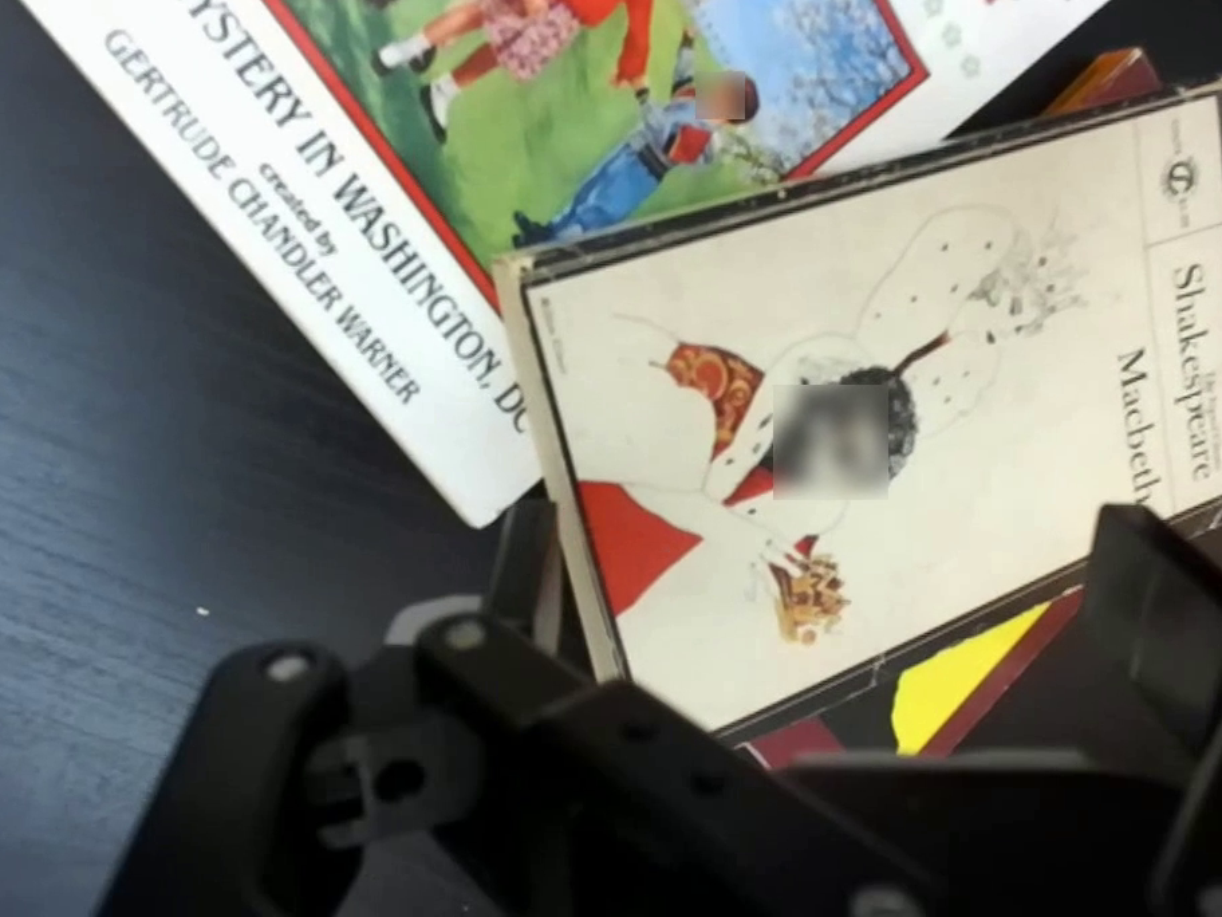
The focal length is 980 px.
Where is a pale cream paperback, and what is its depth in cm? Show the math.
Pixel: (882, 408)
Endpoints: (861, 171), (974, 622)
Span in the image = sqrt((974 - 861)**2 + (622 - 171)**2) = 465 px
Actual span ~ 10.5 cm
Depth = focal length * actual span / span in the image = 980 * 10.5 / 465 = 22.1 cm
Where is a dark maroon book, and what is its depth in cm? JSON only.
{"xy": [958, 683], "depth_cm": 25.3}
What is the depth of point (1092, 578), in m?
0.159
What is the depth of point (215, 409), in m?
0.182
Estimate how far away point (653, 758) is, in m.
0.088
